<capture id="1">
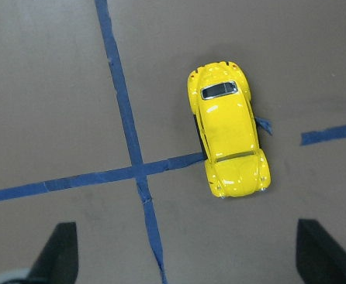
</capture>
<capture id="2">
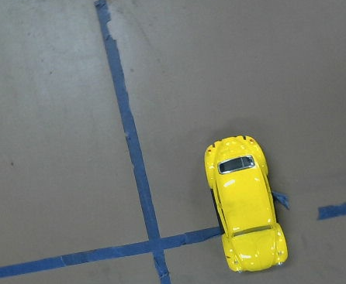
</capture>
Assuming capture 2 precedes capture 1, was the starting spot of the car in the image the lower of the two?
yes

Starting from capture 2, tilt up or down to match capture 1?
down

